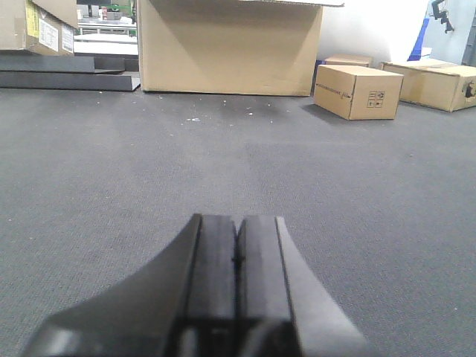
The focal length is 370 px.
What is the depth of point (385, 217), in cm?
41.5
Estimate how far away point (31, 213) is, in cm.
37.9
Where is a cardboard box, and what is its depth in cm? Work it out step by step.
Position in the image: (354, 92)
Edges: (315, 85), (398, 101)
Apparent size = sqrt((398 - 315)^2 + (101 - 85)^2) = 85 px
True size: about 18.8 cm
Distance from the camera = focal length * true size / apparent size = 370 * 18.8 / 85 = 81.8 cm
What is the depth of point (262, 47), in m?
0.915
